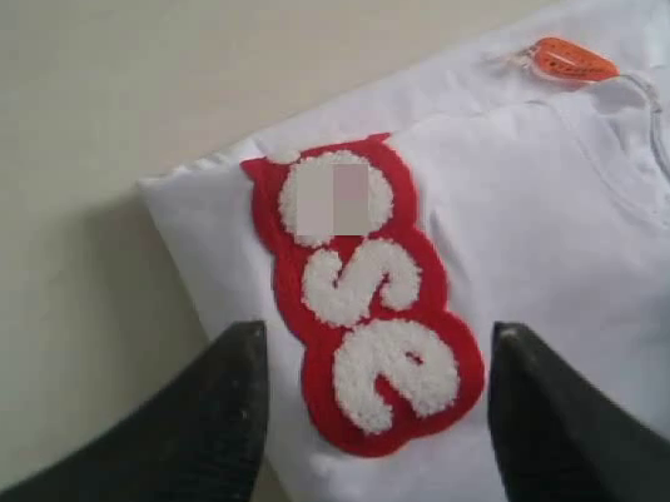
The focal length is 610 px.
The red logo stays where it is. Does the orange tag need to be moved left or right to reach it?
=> left
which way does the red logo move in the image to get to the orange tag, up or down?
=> up
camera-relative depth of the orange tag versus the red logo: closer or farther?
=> farther
